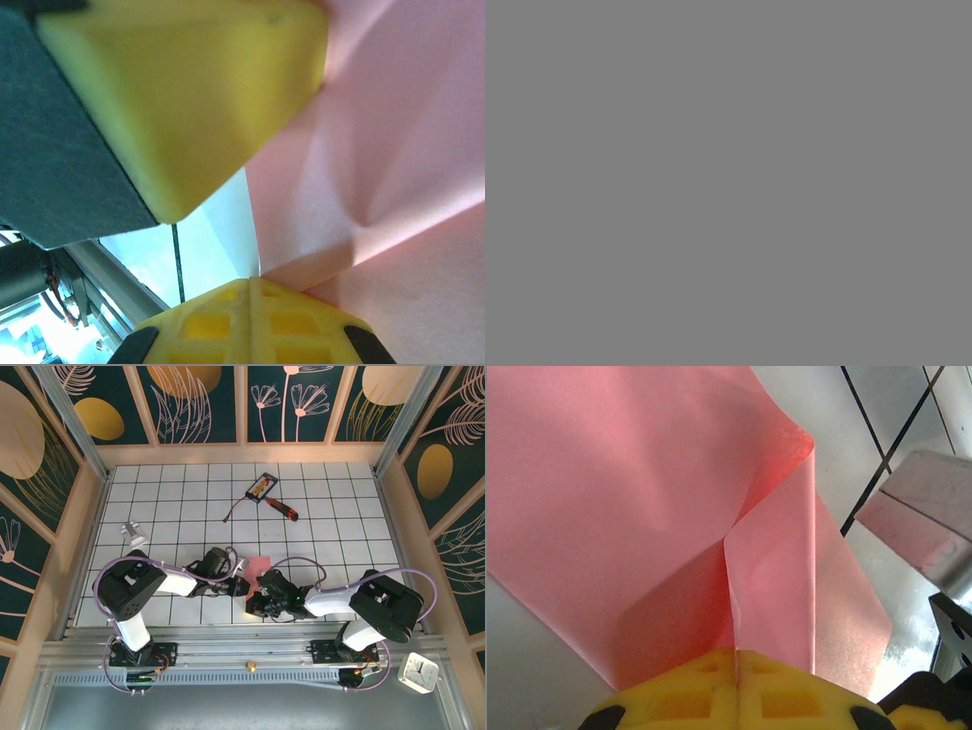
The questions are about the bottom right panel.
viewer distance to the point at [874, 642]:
6.1 inches
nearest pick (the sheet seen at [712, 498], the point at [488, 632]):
the point at [488, 632]
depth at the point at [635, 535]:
3.4 inches
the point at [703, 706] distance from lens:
2.9 inches
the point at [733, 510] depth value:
4.2 inches
